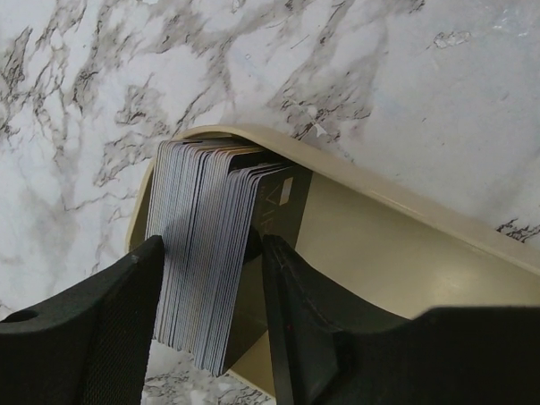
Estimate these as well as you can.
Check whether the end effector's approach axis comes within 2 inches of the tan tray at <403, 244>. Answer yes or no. No
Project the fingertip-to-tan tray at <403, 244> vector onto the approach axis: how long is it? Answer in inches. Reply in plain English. Something like 0.4 inches.
